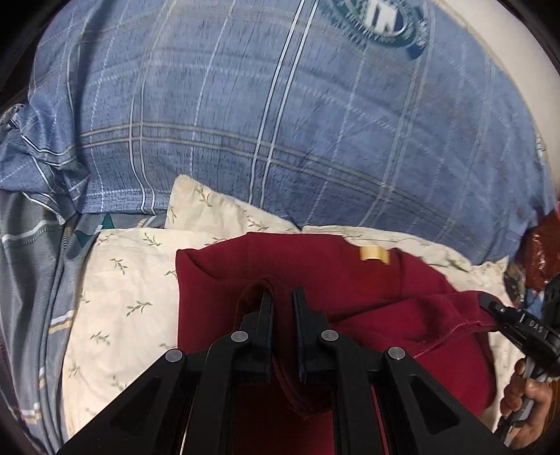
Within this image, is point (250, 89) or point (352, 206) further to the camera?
point (352, 206)

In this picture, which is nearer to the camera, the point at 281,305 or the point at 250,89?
the point at 281,305

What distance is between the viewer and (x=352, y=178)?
21.4cm

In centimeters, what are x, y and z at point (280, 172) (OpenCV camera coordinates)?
(-0.2, -6.5, 20.4)

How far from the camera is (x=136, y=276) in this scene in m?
0.17

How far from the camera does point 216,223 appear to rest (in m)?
0.20

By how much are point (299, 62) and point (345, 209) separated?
0.16 m

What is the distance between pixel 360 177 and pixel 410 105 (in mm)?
111

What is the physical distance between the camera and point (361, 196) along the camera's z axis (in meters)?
0.23

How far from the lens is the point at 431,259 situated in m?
0.28

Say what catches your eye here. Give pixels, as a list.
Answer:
- striped grey cloth (31,280)
- dark red garment (315,273)

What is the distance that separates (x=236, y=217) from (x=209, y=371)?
0.17m

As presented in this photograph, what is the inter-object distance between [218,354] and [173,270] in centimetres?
14.1

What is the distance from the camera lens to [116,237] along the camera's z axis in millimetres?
191

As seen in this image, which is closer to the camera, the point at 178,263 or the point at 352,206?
the point at 178,263

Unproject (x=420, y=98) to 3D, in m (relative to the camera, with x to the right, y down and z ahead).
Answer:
(0.160, -0.162, 0.172)

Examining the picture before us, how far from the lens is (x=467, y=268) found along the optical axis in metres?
0.30

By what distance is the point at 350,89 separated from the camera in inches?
6.69
